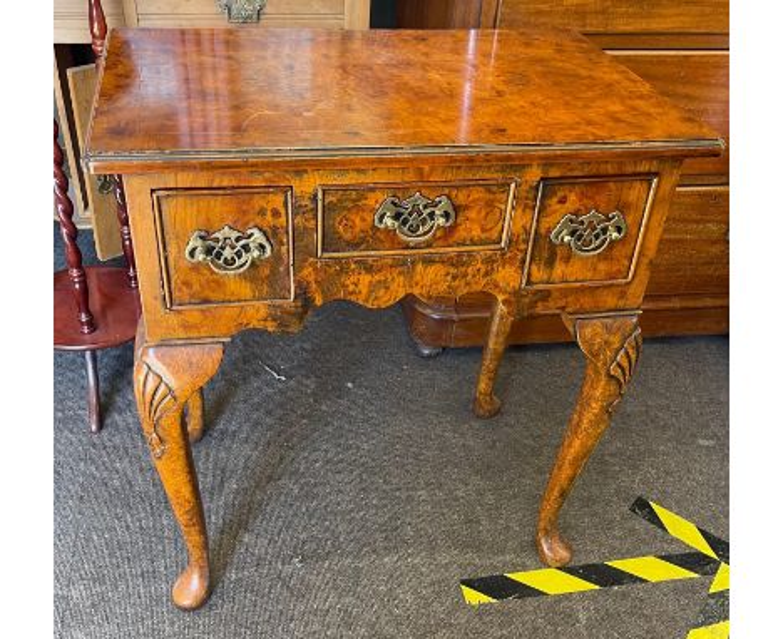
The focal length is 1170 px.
Input: Need depth of the table top from the camera. A rough figure will do.
Output: about 159 cm
Input: Check whether the table leg at (174,445) lies at a greater depth than the yellow and black hazard tape at (588,576).
Output: nope
Input: Is the gap between the camera and pixel (459,116) smaller than 240 cm?
Output: yep
Input: As seen in the photo, which lies farther from the camera: pixel (487,219) or pixel (619,37)?
Output: pixel (619,37)
